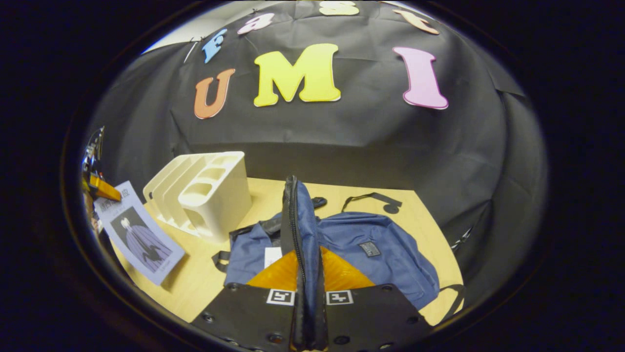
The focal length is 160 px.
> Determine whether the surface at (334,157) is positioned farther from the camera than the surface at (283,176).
No.
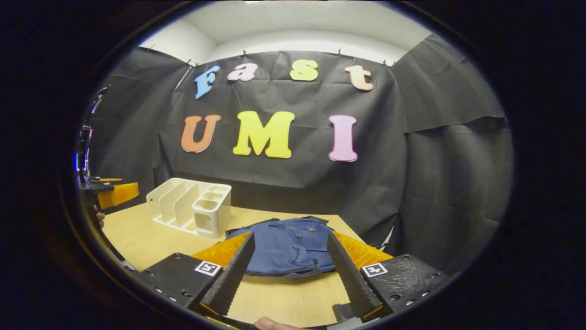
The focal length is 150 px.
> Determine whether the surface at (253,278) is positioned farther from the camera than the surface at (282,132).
No.
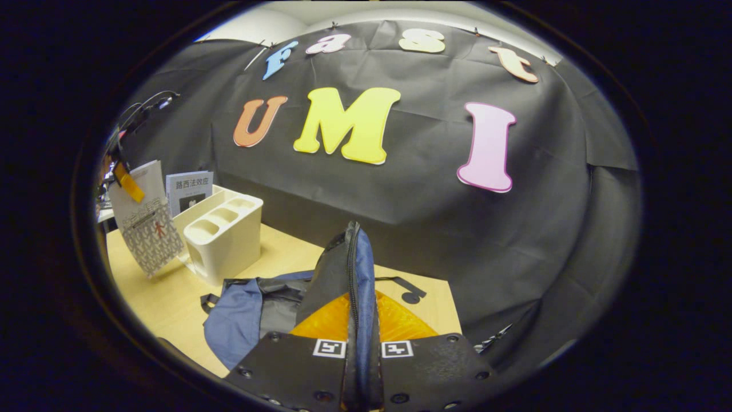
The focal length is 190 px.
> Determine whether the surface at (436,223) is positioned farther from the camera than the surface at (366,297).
Yes.
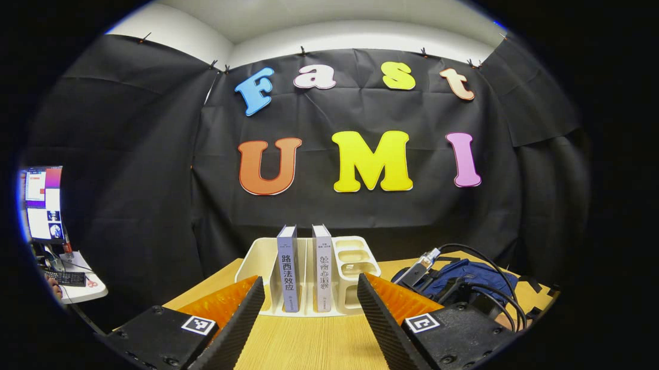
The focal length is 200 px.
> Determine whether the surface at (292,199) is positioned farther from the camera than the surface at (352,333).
Yes.
